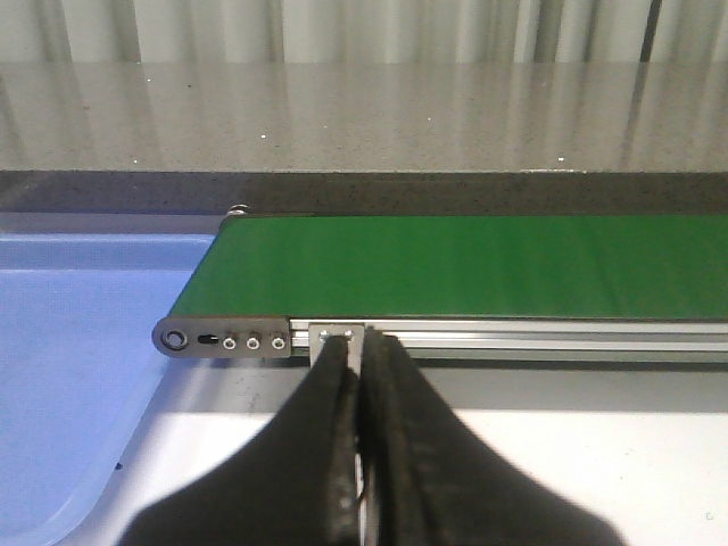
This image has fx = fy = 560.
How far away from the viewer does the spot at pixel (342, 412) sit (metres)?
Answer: 0.093 metres
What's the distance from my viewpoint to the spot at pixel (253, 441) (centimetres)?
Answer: 7.6 centimetres
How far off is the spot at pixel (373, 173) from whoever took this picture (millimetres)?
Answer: 498 millimetres
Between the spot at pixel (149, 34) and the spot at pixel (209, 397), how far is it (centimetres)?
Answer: 90.6 centimetres
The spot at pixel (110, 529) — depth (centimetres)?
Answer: 28.4 centimetres
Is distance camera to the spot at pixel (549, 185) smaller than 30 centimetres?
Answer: No
